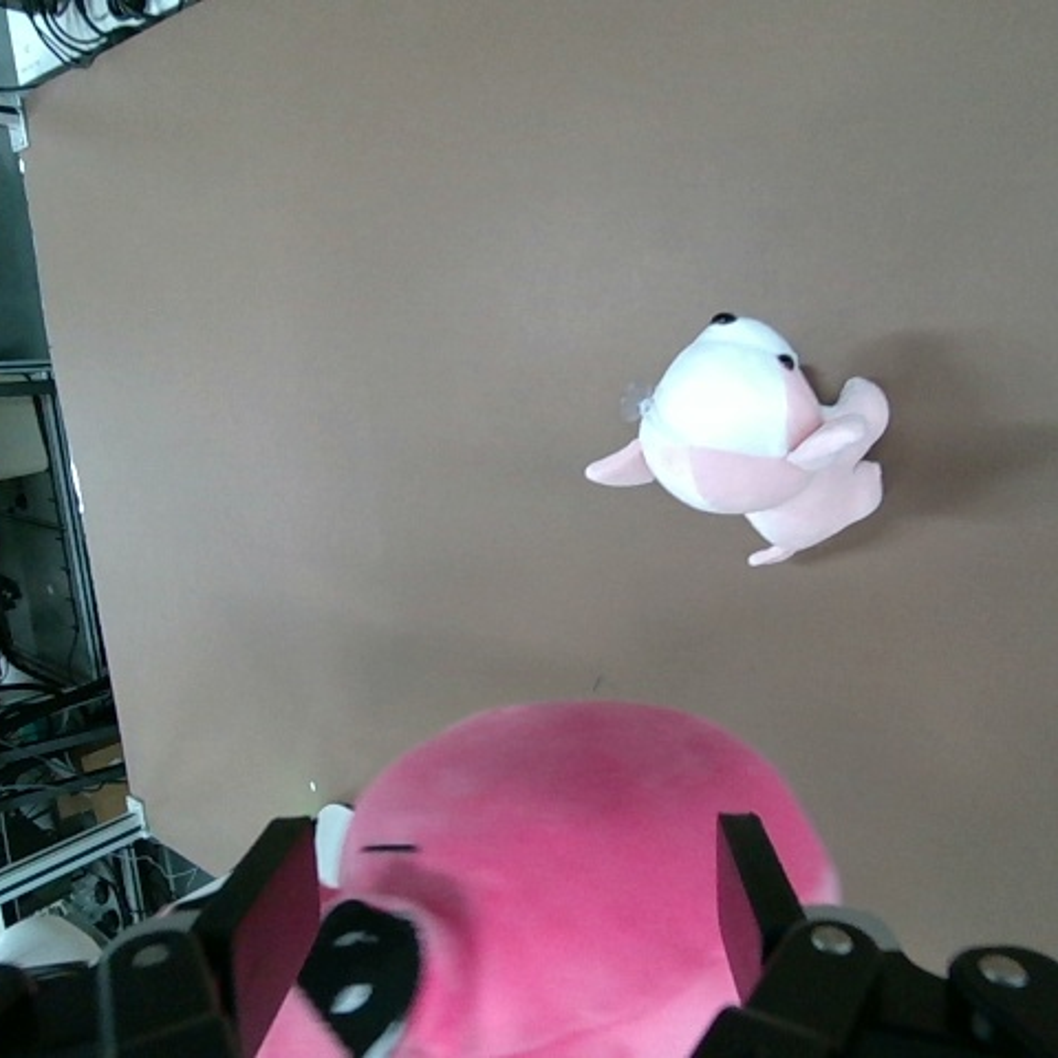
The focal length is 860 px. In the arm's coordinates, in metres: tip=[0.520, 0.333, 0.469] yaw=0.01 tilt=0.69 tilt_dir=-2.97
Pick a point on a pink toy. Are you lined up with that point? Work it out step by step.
Pink toy: pixel (569, 858)
Going straight down, the gripper lands at: (617, 774)
Offset right in the picture ≈ 0.002 m
Offset up in the picture ≈ -0.009 m
Picture right, in the arm's axes = (cos(yaw), sin(yaw)) = (cos(0.01), sin(0.01)) = (1.000, 0.010)
Picture up, in the arm's axes = (-sin(yaw), cos(yaw)) = (-0.010, 1.000)
Move = offset right × picture right + offset up × picture up = 0.002 × (1.000, 0.010) + (-0.009) × (-0.010, 1.000) = (0.002, -0.009) m
Goal = tip + move = (0.520, 0.333) + (0.002, -0.009) = (0.522, 0.324) m
Distance to move = √(0.002² + (-0.009)²) = 0.009 m
Lined up (within 0.02 m)? 0.009 < 0.02, so yes
